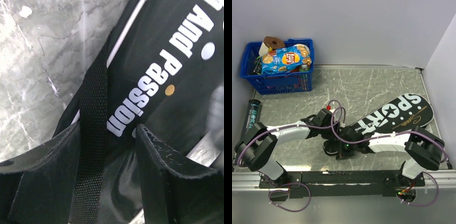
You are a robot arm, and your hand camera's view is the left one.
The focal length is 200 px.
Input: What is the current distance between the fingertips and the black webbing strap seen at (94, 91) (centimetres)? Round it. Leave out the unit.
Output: 3
